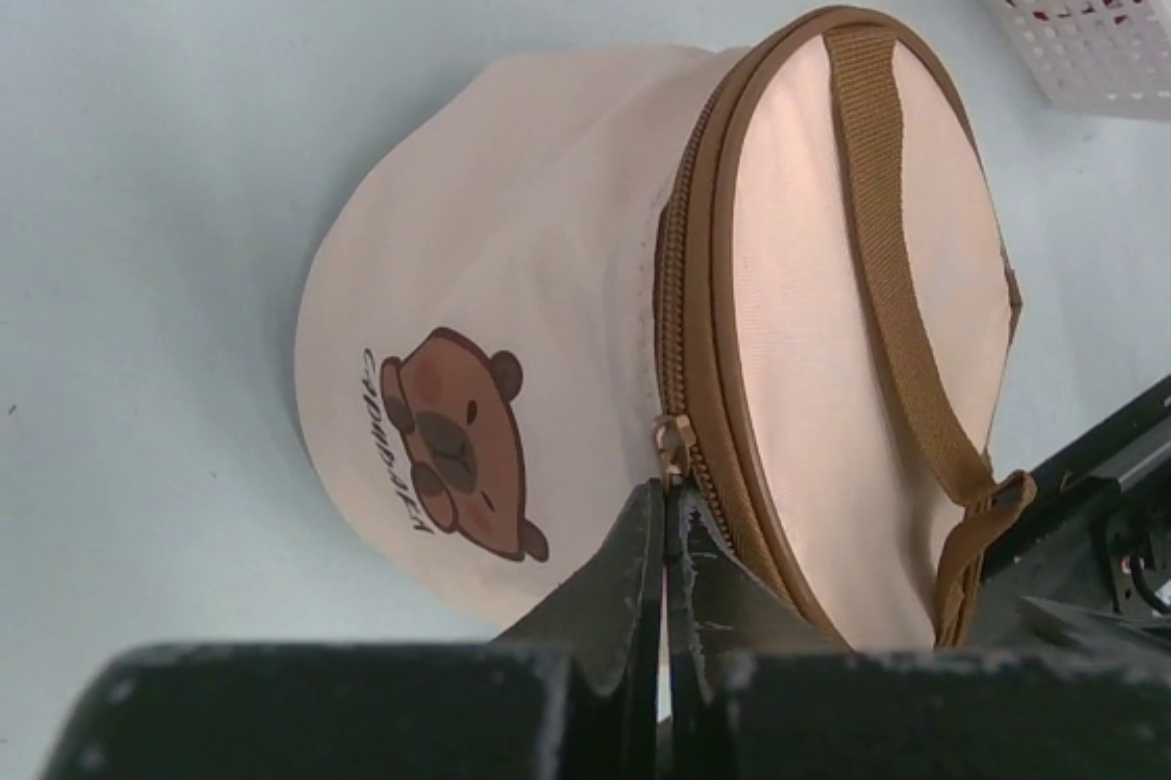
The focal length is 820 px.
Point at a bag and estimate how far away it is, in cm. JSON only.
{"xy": [640, 263], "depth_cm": 15.3}
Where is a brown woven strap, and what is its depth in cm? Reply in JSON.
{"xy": [867, 111], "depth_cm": 18.1}
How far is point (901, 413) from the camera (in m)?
0.189
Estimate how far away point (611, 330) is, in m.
0.160
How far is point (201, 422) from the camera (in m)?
0.261
